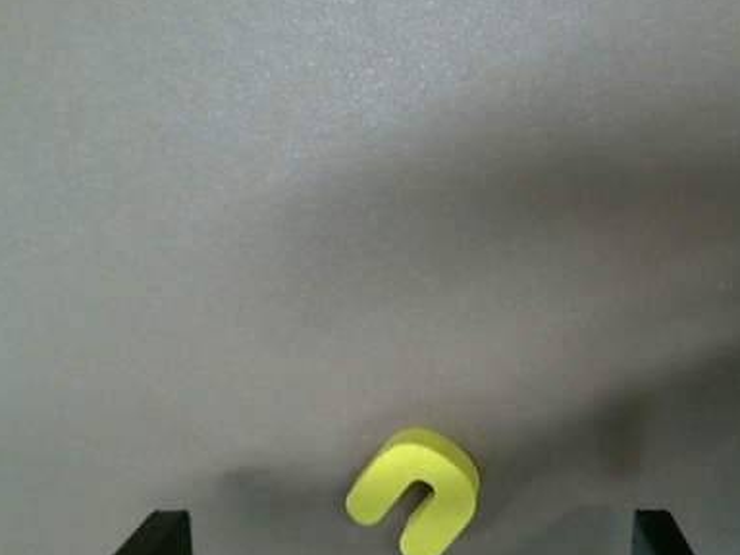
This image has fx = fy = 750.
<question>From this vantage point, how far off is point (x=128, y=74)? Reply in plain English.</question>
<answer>Roughly 6.1 in from the viewpoint.</answer>
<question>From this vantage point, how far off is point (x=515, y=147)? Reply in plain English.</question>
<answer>Roughly 5.5 in from the viewpoint.</answer>
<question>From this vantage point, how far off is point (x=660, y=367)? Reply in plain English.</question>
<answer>Roughly 5.7 in from the viewpoint.</answer>
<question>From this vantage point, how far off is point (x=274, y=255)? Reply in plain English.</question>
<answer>Roughly 6.2 in from the viewpoint.</answer>
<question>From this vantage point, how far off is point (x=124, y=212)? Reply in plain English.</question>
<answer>Roughly 6.4 in from the viewpoint.</answer>
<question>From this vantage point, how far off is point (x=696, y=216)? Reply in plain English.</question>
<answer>Roughly 5.4 in from the viewpoint.</answer>
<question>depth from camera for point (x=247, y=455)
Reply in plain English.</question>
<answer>About 6.7 in from the camera.</answer>
